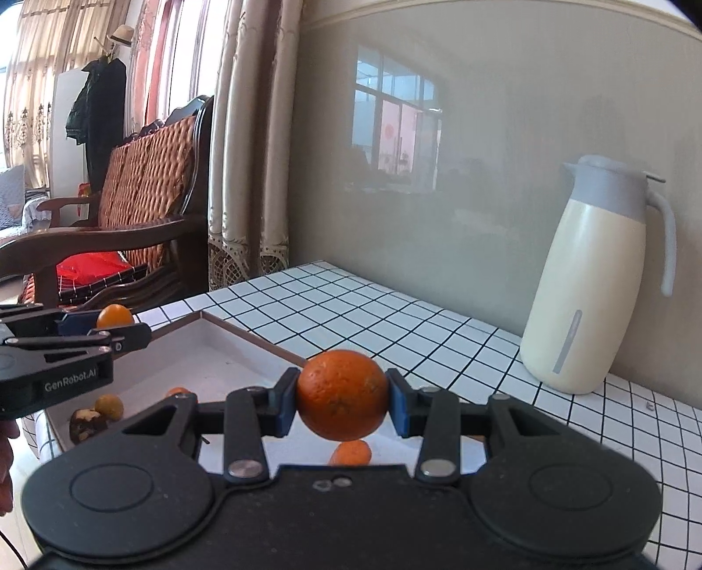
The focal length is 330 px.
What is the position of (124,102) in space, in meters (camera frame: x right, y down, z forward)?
(-1.428, -1.282, 1.472)

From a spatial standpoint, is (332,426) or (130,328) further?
(130,328)

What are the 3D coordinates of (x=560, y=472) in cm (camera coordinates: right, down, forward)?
(4.4, 3.5, 4.9)

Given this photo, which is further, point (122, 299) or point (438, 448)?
point (122, 299)

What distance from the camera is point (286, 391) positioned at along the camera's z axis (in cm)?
11.1

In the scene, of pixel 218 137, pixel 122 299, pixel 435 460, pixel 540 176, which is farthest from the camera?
pixel 122 299

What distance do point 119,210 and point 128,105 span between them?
36.02 inches

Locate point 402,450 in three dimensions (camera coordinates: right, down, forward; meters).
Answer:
(0.047, 0.124, 0.247)

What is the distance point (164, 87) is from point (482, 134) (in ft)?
6.21

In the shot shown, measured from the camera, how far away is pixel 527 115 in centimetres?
36.2

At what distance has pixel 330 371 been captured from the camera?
0.12 meters

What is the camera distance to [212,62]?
1.02 meters

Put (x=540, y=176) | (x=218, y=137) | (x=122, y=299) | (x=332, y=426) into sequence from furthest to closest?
(x=122, y=299)
(x=218, y=137)
(x=540, y=176)
(x=332, y=426)

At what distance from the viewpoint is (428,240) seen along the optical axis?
0.53m

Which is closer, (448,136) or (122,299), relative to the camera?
(448,136)

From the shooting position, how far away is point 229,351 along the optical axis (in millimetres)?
338

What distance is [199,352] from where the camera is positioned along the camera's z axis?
1.133 feet

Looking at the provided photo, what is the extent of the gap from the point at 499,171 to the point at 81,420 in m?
0.58

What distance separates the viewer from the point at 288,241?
0.72 metres

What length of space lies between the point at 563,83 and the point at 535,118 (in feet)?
0.25

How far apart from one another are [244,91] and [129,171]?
989 mm

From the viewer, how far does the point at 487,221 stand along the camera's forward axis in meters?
0.45

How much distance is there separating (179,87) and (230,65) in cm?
106.0
